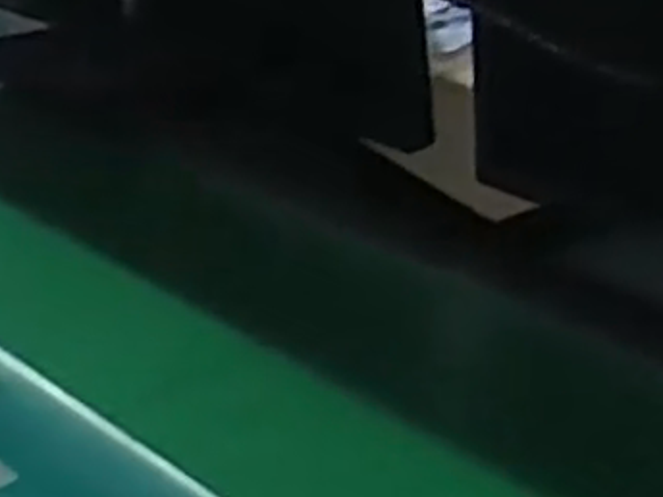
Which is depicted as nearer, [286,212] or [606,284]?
[606,284]

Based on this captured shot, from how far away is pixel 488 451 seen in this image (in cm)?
110.3

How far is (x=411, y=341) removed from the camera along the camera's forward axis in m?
1.133

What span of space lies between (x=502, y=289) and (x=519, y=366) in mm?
66

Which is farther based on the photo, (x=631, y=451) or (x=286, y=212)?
(x=286, y=212)

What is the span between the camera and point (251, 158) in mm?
1284

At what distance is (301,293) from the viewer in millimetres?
1250

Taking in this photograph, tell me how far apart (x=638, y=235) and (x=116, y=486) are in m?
0.411

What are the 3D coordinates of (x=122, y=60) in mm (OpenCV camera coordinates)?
(-209, -189, 1369)

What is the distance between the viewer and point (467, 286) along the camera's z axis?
1.059 m

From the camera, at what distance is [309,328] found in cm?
124.4

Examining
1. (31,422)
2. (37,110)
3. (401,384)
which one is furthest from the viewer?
(37,110)

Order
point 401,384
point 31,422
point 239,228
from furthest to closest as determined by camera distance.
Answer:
point 239,228
point 401,384
point 31,422

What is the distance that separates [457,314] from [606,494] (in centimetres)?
18.4

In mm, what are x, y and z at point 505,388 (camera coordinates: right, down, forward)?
(141, 113, 1069)

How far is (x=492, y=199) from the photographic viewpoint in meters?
1.017

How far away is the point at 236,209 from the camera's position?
130.8 centimetres

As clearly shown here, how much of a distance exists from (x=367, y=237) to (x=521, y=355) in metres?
0.202

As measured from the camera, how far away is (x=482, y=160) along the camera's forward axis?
1006mm

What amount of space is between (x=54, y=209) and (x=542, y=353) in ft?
2.071

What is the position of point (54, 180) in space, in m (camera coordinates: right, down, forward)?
(-0.292, -0.073, 1.449)

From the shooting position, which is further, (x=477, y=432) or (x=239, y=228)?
(x=239, y=228)

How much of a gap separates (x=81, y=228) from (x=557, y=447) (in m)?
0.610
